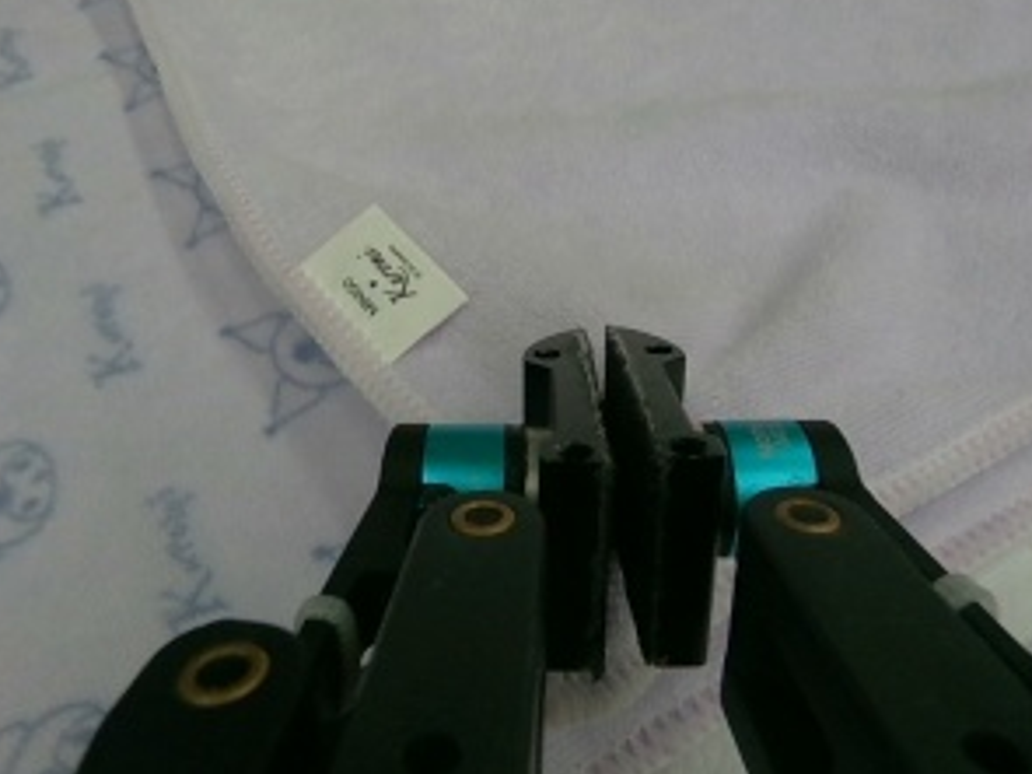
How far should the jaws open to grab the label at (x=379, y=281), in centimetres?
2.2 cm.
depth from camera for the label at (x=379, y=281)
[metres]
0.159 m.
